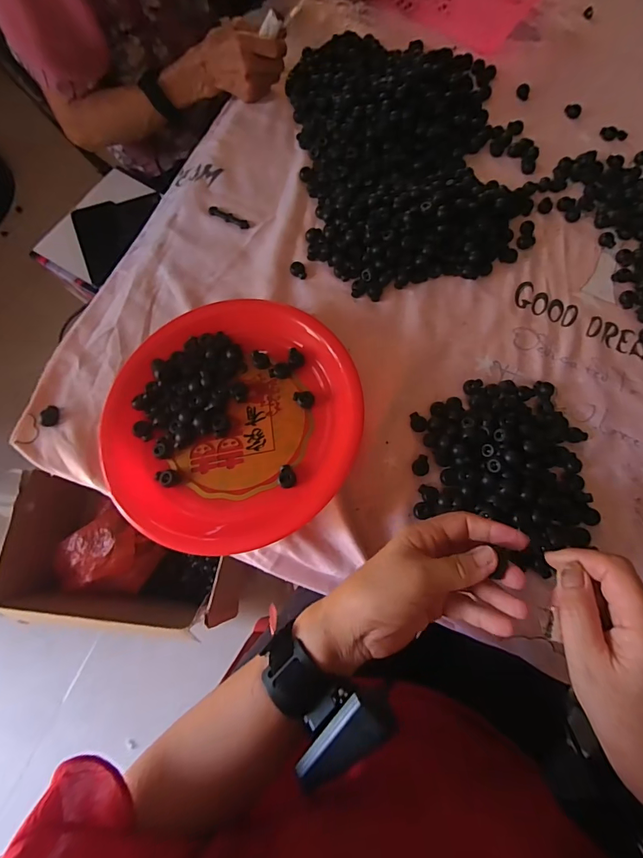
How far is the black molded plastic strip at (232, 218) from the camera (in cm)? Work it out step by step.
Endpoints: (208, 208), (250, 227)
True span ≈ 6.0 cm
Span in pixels = √((250 − 208)² + (227 − 208)²) = 46 px
Focal length ≈ 400 px
Distance from the camera = focal length × true span / span in pixels = 400 × 6.0 / 46 = 52.2 cm
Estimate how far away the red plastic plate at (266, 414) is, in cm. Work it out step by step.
Endpoints: (98, 431), (363, 431)
True span ≈ 28.2 cm
Span in pixels = 363 − 98 = 265 px
Distance from the camera = focal length × true span / span in pixels = 400 × 28.2 / 265 = 42.6 cm
